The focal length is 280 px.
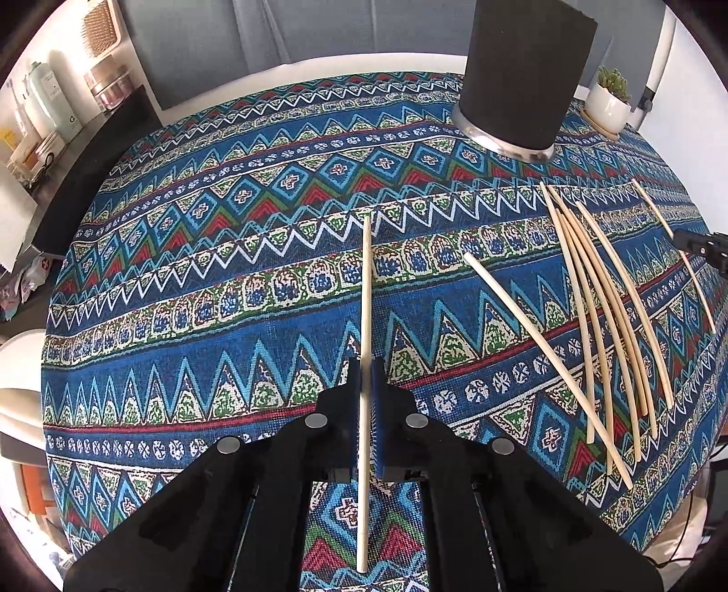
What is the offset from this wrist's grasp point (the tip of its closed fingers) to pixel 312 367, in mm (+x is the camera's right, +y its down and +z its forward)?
(-25, 0, 3)

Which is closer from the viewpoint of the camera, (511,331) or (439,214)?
(511,331)

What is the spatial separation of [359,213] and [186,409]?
157 mm

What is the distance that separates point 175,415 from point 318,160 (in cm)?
20.2

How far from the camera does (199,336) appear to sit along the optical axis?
0.14 m

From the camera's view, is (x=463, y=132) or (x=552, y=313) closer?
(x=552, y=313)

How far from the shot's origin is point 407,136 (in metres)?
0.21

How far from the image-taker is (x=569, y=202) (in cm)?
18.3

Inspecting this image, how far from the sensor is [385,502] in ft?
0.34

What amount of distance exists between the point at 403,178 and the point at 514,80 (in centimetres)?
13.1

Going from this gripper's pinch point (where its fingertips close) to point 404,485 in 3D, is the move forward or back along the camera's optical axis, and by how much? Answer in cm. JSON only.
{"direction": "back", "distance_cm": 2.4}

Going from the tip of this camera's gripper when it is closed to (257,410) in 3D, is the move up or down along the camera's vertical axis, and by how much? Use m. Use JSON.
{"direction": "down", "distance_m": 0.021}

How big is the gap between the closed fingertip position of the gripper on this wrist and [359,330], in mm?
20

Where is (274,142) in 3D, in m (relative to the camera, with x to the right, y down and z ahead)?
(-0.080, -0.139, 0.217)

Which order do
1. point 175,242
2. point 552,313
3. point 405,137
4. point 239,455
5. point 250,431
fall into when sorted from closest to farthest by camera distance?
point 239,455, point 250,431, point 552,313, point 175,242, point 405,137

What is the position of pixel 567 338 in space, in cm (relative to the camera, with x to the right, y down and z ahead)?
(12.2, 2.5, 13.4)

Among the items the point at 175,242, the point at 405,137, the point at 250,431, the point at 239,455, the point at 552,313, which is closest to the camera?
the point at 239,455

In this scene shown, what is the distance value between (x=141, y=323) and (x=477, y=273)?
217 mm

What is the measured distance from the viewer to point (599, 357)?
0.12 m

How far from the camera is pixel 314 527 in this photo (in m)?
0.10

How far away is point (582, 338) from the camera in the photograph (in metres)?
0.13

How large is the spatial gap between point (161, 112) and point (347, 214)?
0.47 m

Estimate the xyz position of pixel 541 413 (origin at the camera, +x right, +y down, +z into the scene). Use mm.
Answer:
(94, 61, 117)

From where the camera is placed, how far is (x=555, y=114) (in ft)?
0.53

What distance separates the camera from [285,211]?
0.18 meters

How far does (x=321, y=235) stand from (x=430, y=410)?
117 millimetres
